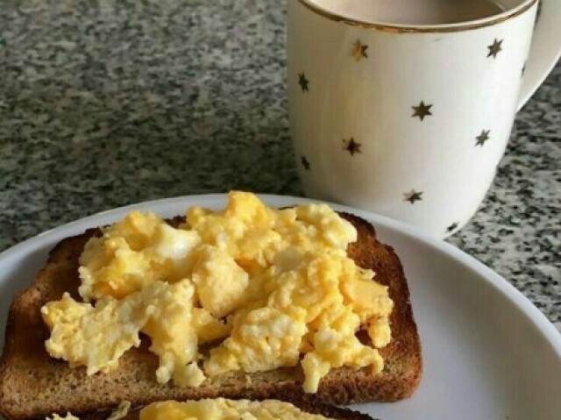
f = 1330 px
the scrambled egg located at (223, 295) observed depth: 15.3 inches
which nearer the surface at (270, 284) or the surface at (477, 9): The surface at (270, 284)
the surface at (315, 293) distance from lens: 15.2 inches
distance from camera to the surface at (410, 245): 17.4 inches
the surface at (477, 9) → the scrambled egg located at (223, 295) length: 5.5 inches
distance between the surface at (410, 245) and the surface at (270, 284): 2.8 inches
